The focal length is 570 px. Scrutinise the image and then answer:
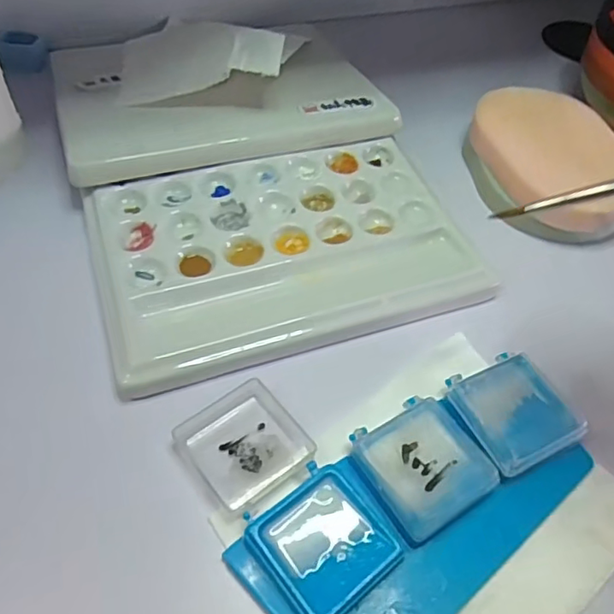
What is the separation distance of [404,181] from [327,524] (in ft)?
0.62

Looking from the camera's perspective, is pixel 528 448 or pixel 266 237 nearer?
pixel 528 448

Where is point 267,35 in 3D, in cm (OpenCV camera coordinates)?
(-2.1, -14.5, 30.5)

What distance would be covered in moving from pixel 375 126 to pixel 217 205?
10.8 cm

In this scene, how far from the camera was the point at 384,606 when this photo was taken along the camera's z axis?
0.629ft

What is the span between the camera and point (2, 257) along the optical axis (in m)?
0.37

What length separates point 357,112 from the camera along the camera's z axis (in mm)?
330

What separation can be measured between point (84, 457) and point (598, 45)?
0.41 meters

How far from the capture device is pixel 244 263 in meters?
0.27

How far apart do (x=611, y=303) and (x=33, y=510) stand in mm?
322

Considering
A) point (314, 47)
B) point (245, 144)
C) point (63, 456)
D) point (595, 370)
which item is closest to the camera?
point (595, 370)

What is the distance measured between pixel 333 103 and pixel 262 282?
0.418 ft

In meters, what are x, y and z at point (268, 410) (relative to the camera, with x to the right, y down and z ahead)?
(-0.016, 0.043, 0.236)

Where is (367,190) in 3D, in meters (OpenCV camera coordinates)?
(0.033, -0.064, 0.311)

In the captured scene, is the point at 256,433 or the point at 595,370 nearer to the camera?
the point at 256,433

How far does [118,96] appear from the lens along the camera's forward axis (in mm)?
325

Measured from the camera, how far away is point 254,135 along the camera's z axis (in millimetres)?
315

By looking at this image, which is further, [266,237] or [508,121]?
[508,121]

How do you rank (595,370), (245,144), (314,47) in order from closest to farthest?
(595,370)
(245,144)
(314,47)

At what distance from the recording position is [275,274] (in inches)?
10.85

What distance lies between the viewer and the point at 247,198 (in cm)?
29.4

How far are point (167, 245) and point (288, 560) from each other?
0.507 ft

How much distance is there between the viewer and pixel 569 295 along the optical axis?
0.899 feet
